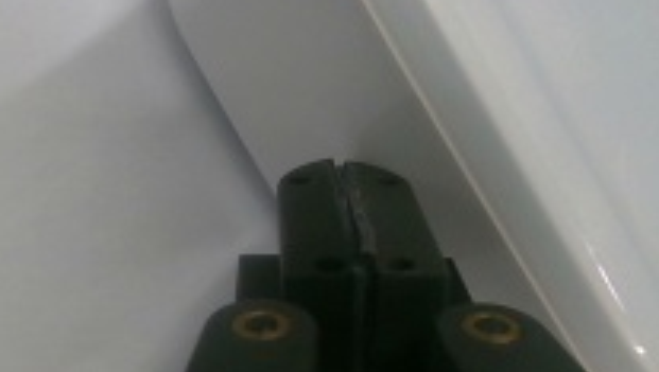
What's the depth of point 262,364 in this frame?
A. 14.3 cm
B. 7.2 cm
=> B
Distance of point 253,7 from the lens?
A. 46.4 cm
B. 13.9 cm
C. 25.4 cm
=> B
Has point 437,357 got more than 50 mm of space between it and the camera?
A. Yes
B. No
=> A
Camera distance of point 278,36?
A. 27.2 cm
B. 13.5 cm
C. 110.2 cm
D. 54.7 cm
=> B
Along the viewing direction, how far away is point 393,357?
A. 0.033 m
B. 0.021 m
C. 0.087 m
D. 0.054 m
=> C
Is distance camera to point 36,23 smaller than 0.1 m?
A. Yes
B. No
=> B
